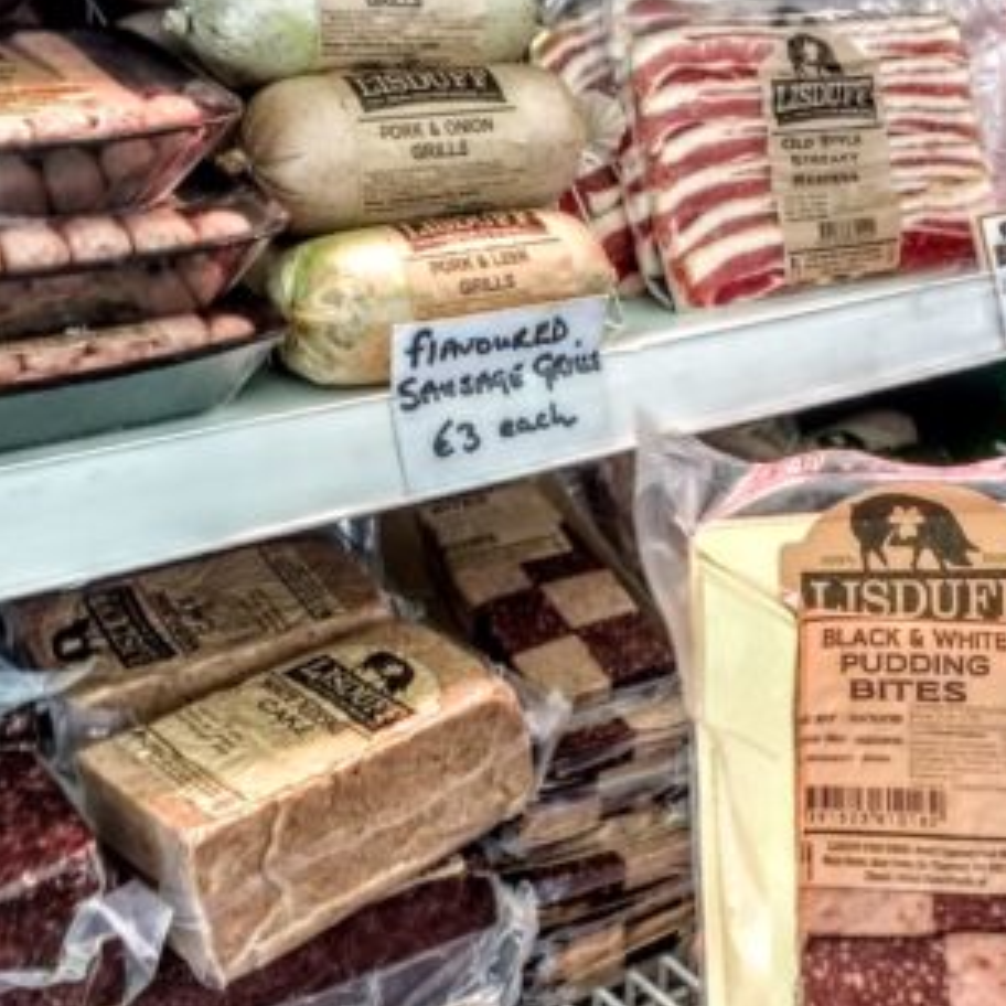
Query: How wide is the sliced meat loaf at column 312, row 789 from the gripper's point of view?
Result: ~3.2 inches
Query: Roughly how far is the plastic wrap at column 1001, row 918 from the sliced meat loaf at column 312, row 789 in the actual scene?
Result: ~8.5 inches
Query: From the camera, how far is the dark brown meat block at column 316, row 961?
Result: ~28.2 inches
